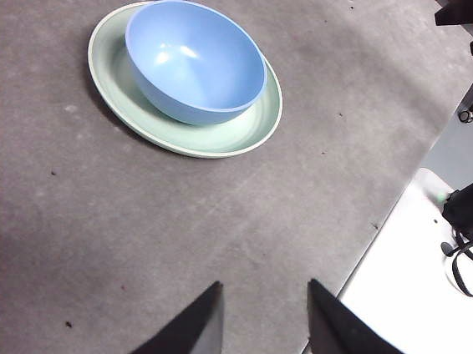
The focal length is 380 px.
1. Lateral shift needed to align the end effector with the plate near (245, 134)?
Left by 25 mm
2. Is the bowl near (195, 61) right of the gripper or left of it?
Left
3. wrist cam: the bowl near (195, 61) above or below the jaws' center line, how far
Up by 68 mm
